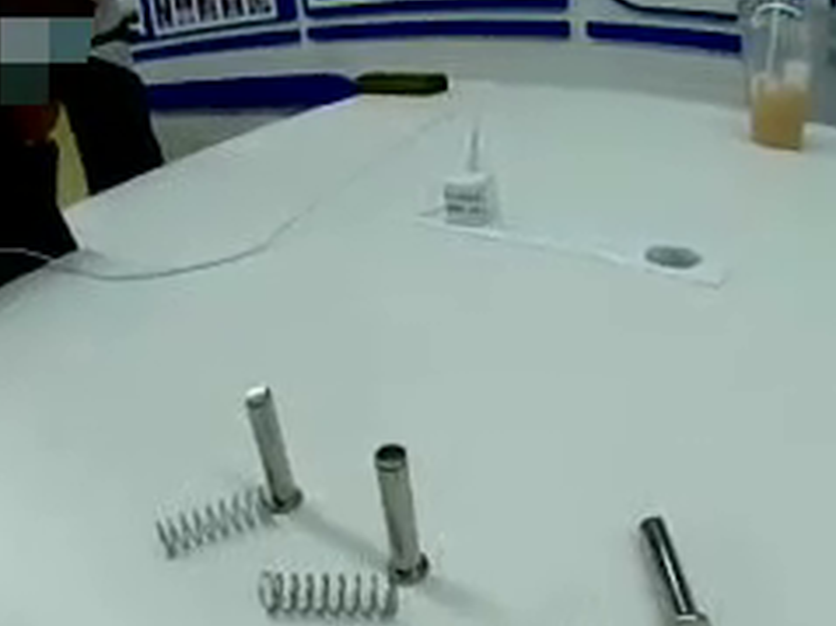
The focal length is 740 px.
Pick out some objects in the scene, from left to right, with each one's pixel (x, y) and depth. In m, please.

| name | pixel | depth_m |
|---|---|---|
| metal spring | [180, 533] | 0.306 |
| metal pin | [281, 491] | 0.316 |
| metal spring | [285, 592] | 0.278 |
| metal pin | [407, 561] | 0.277 |
| white power adapter | [470, 197] | 0.564 |

